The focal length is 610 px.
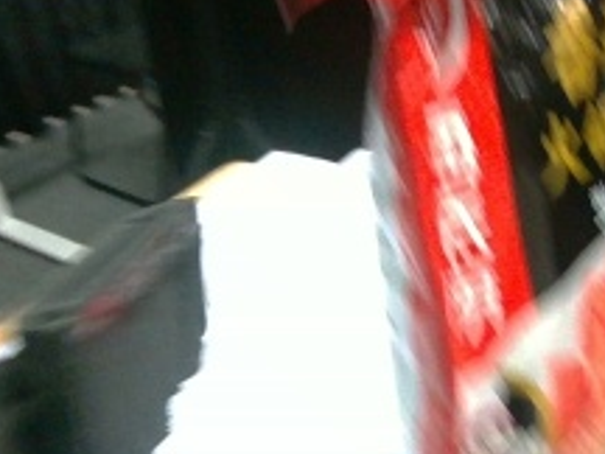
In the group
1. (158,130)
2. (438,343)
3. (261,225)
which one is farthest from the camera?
(158,130)

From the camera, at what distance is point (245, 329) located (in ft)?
1.59

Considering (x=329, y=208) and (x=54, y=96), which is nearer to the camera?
(x=329, y=208)

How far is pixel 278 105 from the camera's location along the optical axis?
1562 millimetres

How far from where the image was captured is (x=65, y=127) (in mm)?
2627

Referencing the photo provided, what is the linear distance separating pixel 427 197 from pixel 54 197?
214.6 centimetres

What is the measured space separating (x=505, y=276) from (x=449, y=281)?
1.8 cm

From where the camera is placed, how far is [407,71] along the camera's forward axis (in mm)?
120

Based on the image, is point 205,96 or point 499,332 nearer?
point 499,332

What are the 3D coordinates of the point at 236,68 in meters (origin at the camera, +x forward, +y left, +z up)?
(1.577, 0.161, 0.403)

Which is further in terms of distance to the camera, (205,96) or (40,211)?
(40,211)

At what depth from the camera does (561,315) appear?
15.8 cm

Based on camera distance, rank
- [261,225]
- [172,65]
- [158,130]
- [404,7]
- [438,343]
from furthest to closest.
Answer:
[158,130] → [172,65] → [261,225] → [438,343] → [404,7]

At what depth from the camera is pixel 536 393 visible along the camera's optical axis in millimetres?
160

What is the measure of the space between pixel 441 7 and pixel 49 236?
1.89 metres

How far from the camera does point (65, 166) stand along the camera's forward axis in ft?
7.57

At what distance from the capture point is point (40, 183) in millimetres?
2208

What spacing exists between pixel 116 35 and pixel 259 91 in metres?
0.70

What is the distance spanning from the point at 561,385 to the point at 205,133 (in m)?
1.63

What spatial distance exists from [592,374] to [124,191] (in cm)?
204.8

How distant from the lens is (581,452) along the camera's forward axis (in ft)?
0.59

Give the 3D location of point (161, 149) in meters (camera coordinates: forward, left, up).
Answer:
(2.368, 0.517, 0.290)

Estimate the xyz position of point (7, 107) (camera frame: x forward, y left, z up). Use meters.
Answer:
(2.443, 1.092, 0.448)
